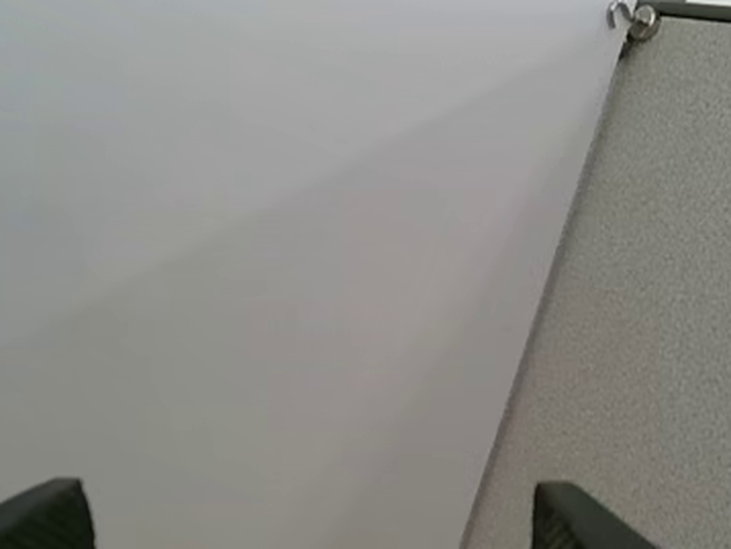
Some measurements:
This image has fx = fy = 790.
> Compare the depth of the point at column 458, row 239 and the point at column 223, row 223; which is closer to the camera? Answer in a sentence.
The point at column 223, row 223 sits closer.
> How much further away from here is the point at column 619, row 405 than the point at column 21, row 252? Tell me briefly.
0.106 meters behind.
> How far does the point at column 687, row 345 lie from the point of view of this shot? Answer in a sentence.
It's about 0.460 meters away.
